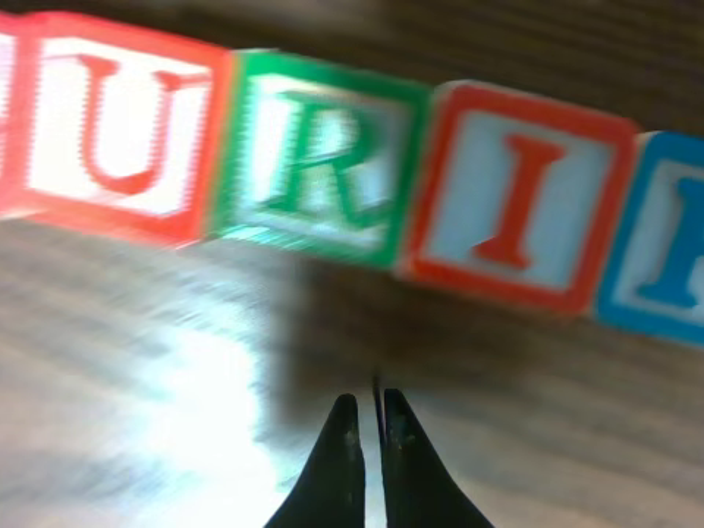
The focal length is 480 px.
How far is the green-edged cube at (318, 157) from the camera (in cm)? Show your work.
Actual span ≈ 2.8 cm
Edges: (228, 140), (414, 176)
Apparent span = √((414 − 228)² + (176 − 140)²) = 189 px
Depth = focal length × actual span / apparent span = 480 × 2.8 / 189 = 7.1 cm
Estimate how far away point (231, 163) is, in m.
0.071
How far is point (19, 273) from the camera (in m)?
0.105
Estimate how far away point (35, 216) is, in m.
0.073
